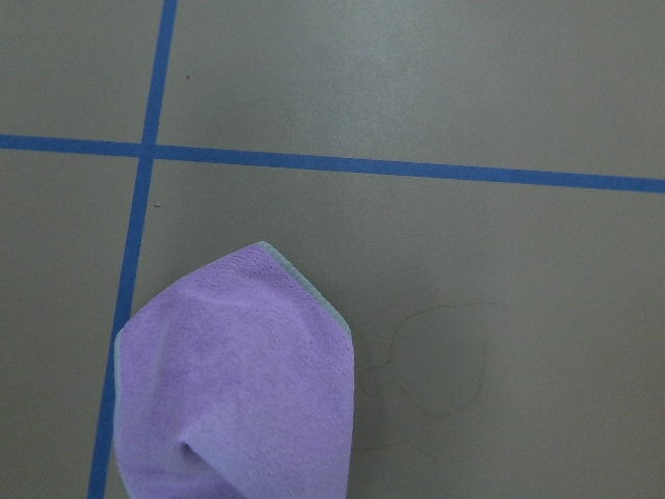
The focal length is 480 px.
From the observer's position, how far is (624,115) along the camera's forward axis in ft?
1.130

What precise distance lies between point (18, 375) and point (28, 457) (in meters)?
0.050

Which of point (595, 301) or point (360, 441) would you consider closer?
point (360, 441)

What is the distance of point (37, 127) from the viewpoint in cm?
33.0

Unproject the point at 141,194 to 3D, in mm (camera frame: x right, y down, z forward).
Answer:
(-129, -36, 324)

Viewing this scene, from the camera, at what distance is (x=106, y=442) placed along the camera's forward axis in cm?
29.4

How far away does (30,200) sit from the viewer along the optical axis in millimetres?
321

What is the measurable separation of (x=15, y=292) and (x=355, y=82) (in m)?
0.268

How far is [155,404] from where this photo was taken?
231 mm

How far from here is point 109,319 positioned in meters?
0.308

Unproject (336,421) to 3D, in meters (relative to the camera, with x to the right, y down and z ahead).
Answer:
(0.001, 0.100, 0.277)

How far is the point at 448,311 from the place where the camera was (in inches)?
12.41

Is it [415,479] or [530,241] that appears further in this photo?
[530,241]

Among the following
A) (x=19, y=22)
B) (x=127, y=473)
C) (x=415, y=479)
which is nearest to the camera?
(x=127, y=473)

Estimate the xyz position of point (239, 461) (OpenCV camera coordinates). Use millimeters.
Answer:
(-43, 98, 220)

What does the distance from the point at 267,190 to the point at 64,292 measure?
0.146 meters

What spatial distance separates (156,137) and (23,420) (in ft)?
0.651

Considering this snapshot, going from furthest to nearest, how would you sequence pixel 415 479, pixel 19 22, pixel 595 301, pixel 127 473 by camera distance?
1. pixel 19 22
2. pixel 595 301
3. pixel 415 479
4. pixel 127 473

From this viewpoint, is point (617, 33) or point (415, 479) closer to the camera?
point (415, 479)

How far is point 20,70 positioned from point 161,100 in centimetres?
10.3

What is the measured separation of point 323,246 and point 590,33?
0.840 ft

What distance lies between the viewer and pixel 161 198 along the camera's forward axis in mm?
324

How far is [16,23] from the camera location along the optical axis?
13.54 inches
